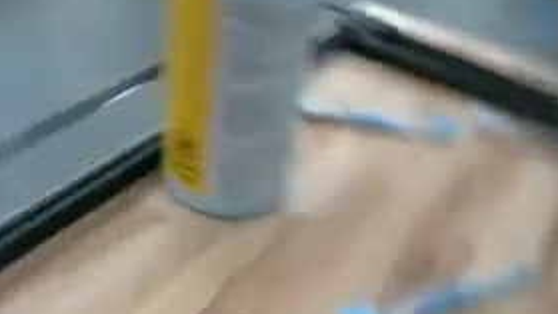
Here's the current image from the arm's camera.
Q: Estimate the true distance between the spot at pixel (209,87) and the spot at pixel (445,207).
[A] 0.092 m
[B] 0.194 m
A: B
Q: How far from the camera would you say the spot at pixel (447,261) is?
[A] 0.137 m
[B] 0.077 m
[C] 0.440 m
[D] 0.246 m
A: C
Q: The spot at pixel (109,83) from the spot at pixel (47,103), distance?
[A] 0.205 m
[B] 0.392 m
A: A
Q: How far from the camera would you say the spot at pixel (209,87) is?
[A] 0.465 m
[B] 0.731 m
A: A
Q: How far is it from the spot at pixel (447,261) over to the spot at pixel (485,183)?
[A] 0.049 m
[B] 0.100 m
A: B
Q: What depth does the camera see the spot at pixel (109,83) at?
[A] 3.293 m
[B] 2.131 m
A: B
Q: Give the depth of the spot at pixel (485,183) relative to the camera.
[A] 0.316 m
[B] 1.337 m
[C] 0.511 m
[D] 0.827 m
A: C
